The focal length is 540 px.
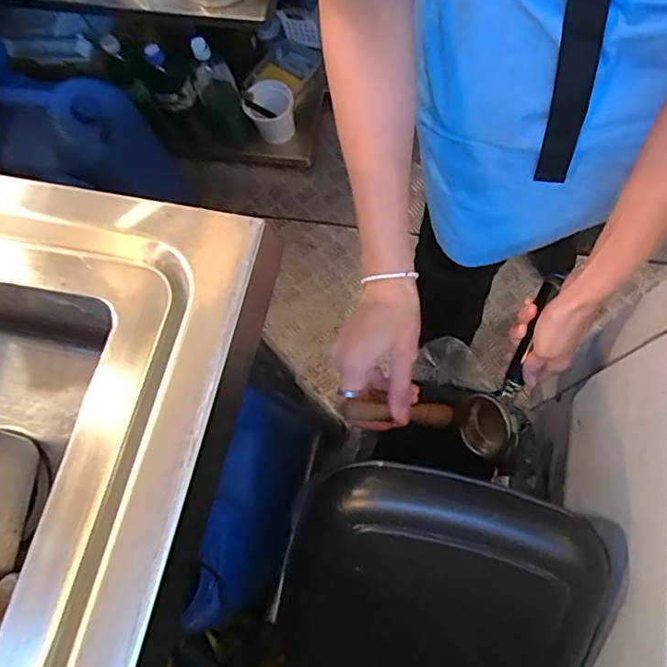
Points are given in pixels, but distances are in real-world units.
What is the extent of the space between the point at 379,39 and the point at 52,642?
42.2 cm

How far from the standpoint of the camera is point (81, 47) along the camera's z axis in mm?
1122

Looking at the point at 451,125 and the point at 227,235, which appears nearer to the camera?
the point at 227,235

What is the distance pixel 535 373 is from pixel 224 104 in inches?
37.33

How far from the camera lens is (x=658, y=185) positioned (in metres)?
0.389

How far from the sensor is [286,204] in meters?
1.268

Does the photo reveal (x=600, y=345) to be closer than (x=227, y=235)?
No

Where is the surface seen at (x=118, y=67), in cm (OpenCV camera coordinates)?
(-42.3, -53.6, 111.7)

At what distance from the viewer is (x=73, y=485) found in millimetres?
327

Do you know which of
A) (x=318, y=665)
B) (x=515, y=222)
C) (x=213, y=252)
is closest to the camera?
(x=213, y=252)

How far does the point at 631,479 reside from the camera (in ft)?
1.335

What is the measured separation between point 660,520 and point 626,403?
0.129m

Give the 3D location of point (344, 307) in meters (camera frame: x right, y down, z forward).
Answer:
(0.028, -0.061, 1.184)

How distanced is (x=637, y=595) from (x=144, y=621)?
1.043 feet

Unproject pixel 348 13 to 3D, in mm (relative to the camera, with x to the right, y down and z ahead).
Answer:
(12, -241, 394)

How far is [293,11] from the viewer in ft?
4.133

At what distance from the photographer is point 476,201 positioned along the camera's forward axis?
57.9cm

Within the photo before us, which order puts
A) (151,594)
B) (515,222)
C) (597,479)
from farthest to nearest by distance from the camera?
1. (515,222)
2. (597,479)
3. (151,594)

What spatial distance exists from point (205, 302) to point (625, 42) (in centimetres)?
38.3

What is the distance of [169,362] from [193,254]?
67 millimetres

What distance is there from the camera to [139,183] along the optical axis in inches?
39.11

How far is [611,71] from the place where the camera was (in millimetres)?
430

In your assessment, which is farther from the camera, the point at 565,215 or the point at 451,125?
the point at 565,215
